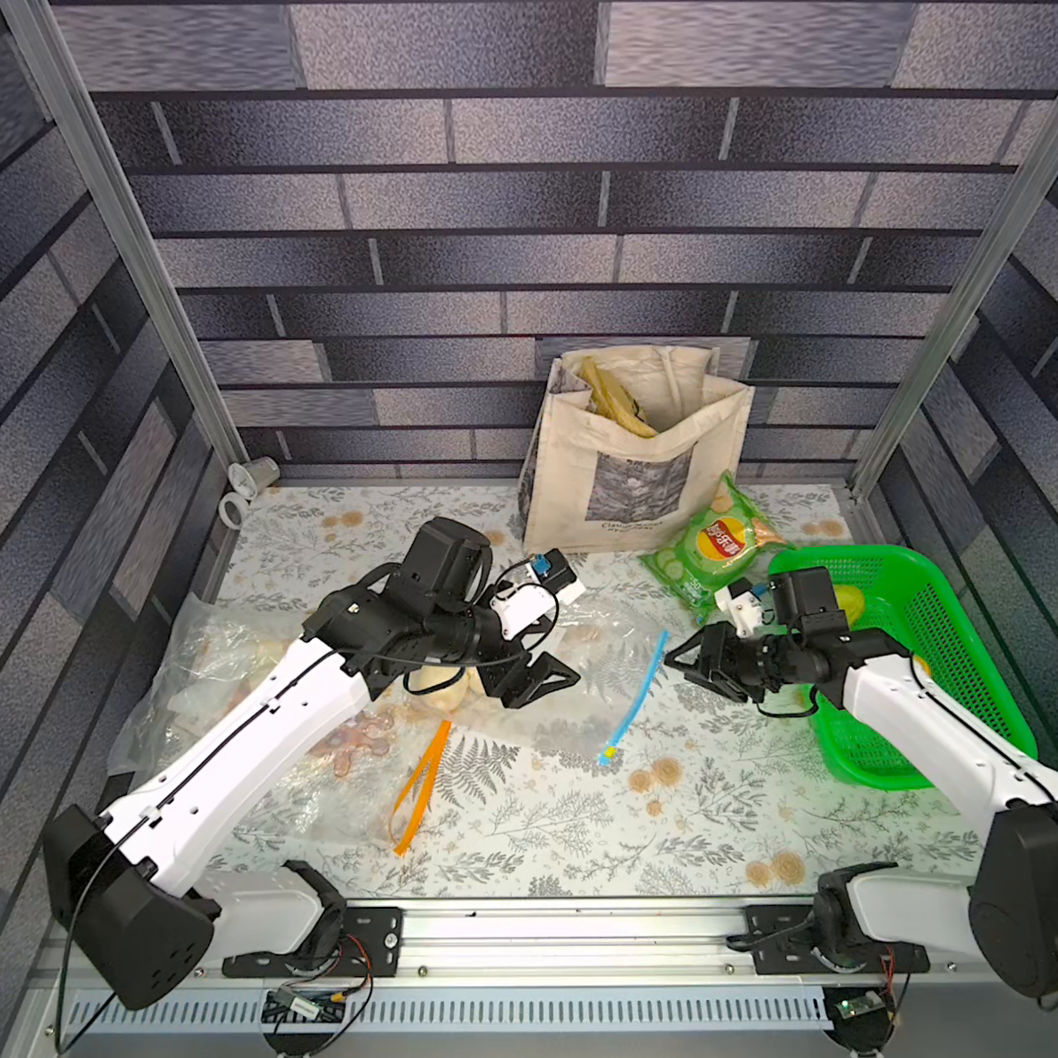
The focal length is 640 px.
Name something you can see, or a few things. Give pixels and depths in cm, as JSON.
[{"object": "yellow snack packet in tote", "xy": [612, 399], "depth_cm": 96.7}, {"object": "beige canvas tote bag", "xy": [591, 487], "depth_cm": 101.0}]
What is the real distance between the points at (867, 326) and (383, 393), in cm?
80.4
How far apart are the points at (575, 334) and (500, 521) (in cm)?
35.2
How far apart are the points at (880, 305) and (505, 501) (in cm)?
68.9
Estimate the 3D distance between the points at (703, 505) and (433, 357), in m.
0.51
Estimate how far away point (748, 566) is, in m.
0.99
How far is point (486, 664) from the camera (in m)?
0.63
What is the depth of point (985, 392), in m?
0.94
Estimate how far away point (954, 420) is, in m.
1.02
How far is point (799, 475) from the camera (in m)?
1.28
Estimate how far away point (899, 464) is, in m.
1.16
